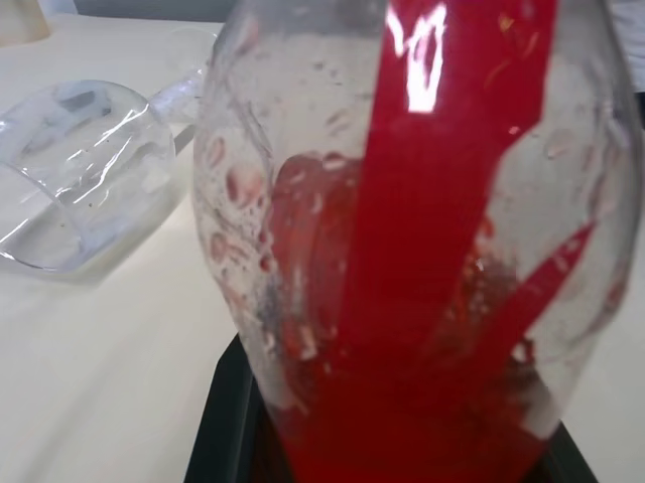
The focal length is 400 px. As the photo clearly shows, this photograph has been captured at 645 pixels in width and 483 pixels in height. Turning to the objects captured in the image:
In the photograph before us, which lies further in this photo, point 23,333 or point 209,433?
point 23,333

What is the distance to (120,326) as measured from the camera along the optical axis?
0.533 feet

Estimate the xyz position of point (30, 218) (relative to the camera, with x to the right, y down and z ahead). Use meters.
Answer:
(-0.159, -0.013, 0.214)

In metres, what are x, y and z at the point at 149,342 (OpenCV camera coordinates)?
(-0.068, 0.039, 0.156)

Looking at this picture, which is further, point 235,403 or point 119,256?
point 119,256

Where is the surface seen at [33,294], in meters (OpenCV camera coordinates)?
(-0.130, 0.023, 0.177)

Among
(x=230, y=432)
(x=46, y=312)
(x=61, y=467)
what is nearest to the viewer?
(x=230, y=432)

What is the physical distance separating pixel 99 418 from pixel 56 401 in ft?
0.061

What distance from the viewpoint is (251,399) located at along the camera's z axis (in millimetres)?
64

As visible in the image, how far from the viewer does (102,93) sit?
18.3cm

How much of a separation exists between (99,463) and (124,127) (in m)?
0.140

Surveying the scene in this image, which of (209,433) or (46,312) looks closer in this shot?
(209,433)

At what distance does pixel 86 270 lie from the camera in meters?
0.187

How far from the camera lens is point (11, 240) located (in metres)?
0.202

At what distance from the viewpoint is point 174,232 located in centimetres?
20.7

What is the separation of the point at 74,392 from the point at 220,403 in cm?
10.8

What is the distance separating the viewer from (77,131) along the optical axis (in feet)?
0.554

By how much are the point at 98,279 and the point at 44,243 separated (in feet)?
0.148

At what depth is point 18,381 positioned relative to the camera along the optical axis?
0.144 metres

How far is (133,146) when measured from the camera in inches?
7.36

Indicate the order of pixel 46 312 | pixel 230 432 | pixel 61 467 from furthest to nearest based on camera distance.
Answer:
pixel 46 312 → pixel 61 467 → pixel 230 432

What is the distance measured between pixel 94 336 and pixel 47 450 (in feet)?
0.144

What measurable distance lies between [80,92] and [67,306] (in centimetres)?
9.7
